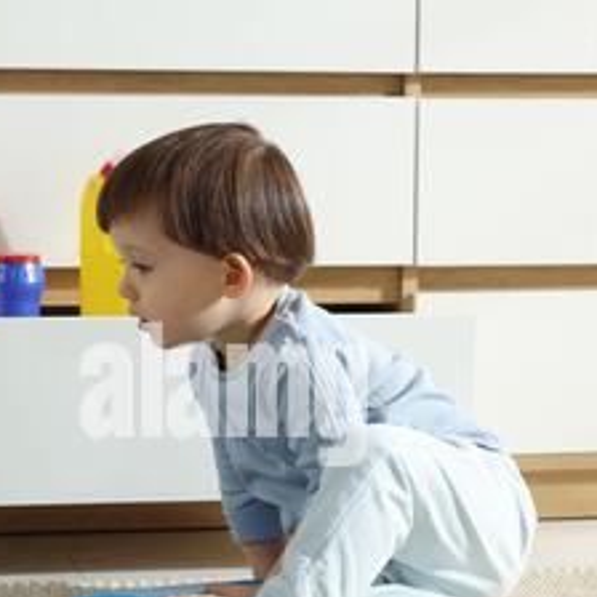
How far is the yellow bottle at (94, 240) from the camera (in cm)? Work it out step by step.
Edges: (94, 172), (108, 316)
Physical span ≈ 13.9 cm
Span in the image = √((108 - 94)² + (316 - 172)²) = 145 px
Focal length ≈ 1930 px
Distance = focal length × physical span / span in the image = 1930 × 13.9 / 145 = 185.0 cm
